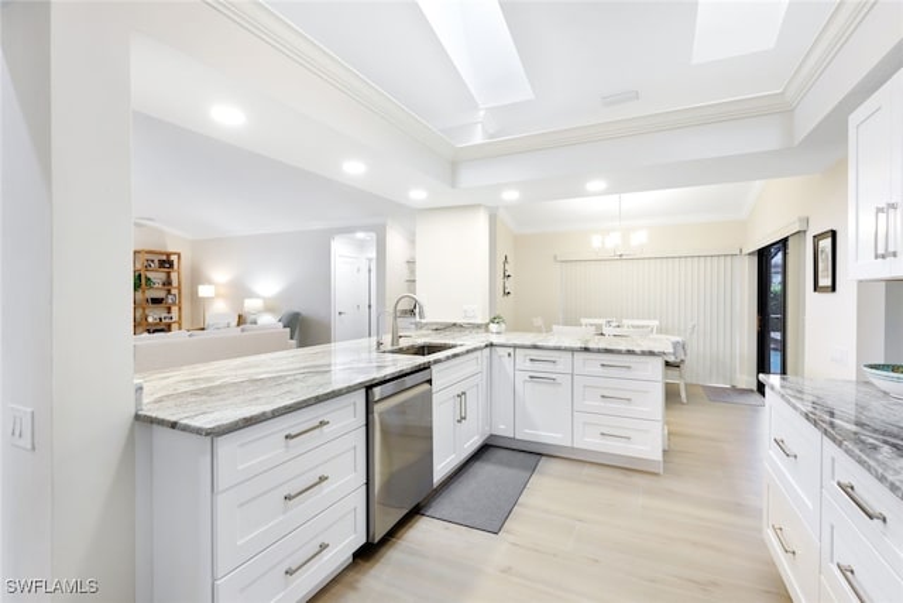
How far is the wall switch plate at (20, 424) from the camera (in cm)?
118.9
